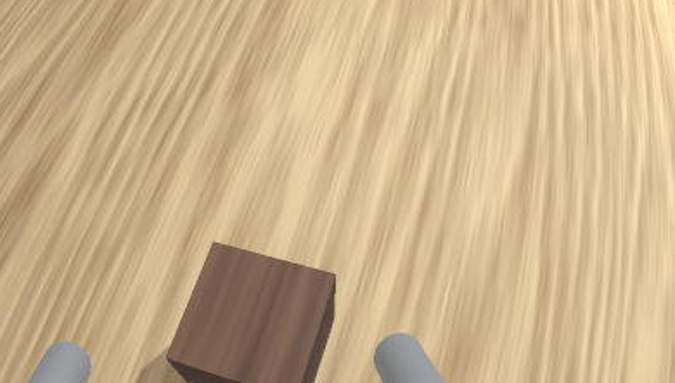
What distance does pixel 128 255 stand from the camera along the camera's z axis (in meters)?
0.238

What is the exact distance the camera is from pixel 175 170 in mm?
261

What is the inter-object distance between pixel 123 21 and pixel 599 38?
26.1 cm

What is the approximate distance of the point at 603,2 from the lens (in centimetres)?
32.4

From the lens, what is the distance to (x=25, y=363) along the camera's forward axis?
8.35 inches

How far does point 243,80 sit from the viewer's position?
28.8cm

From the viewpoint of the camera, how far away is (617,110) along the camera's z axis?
0.282m

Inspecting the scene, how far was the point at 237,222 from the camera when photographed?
0.247 meters

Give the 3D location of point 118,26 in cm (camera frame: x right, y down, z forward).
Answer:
(-11.7, -9.2, 31.1)

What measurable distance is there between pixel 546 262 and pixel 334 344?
9.2 centimetres

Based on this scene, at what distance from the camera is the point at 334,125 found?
10.77 inches

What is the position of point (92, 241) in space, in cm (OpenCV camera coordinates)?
(-10.3, 2.1, 24.2)
